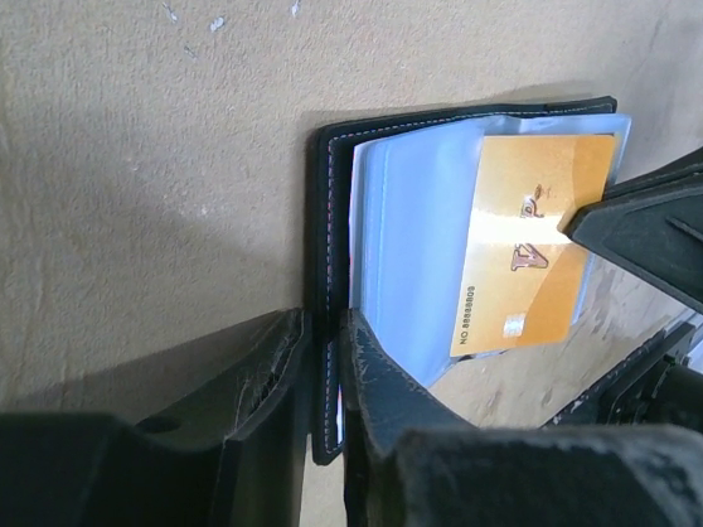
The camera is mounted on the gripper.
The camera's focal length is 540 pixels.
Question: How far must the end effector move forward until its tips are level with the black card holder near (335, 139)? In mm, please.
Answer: About 26 mm along the axis.

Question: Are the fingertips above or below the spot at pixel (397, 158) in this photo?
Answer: The fingertips appear below the spot at pixel (397, 158) in the photo.

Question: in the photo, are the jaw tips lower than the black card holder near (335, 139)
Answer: Yes.

